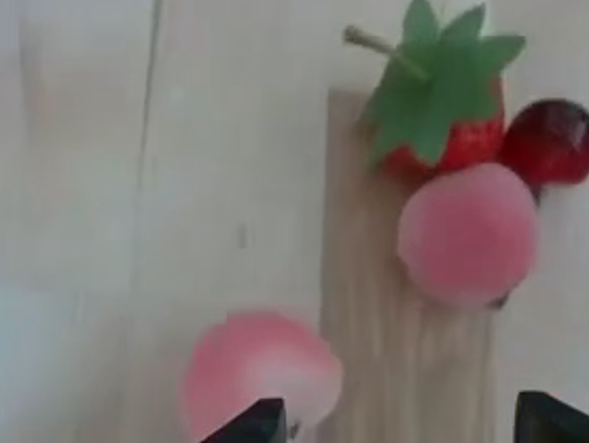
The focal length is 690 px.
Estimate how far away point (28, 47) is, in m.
0.15
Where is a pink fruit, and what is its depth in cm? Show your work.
Position in the image: (467, 223)
Edges: (403, 260), (536, 218)
Span in the image = √((536 - 403)² + (260 - 218)²) = 139 px
True span ≈ 3.2 cm
Depth = focal length × true span / span in the image = 690 × 3.2 / 139 = 15.9 cm
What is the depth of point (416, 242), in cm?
15.8
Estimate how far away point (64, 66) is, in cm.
15.2
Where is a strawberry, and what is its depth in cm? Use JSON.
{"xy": [435, 109], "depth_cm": 14.9}
